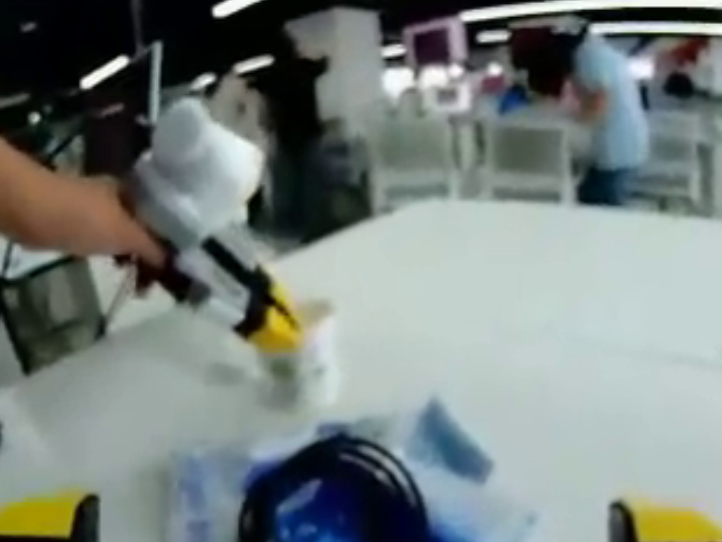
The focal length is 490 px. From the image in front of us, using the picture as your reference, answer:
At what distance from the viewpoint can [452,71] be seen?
3370 mm

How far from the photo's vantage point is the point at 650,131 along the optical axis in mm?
2518

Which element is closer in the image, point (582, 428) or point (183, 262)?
point (183, 262)

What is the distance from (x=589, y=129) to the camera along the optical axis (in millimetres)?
2283

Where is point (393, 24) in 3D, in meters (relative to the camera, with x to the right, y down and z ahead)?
(0.407, -2.935, 5.377)

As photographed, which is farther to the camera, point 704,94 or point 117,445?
point 704,94

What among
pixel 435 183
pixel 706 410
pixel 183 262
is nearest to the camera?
pixel 183 262

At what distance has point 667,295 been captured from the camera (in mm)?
536

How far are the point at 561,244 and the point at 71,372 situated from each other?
0.751 metres

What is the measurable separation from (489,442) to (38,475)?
38.6 centimetres

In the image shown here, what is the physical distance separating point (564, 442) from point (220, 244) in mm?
298

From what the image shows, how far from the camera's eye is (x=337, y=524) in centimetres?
26.2

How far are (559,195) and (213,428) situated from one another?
7.838 feet

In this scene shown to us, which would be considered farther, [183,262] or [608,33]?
[608,33]

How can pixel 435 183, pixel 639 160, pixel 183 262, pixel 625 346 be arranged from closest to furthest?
pixel 183 262, pixel 625 346, pixel 639 160, pixel 435 183

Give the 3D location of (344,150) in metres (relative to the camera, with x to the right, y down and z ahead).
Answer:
(-0.119, -0.911, 3.673)

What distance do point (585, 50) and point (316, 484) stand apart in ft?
8.561

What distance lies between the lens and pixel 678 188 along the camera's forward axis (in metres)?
2.498

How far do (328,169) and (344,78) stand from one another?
2057mm

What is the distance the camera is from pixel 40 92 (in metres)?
4.521

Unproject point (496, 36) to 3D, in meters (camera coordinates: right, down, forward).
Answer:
(1.563, -2.693, 5.081)

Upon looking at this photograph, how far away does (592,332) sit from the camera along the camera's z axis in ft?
1.573

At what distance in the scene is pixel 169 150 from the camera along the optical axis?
261mm
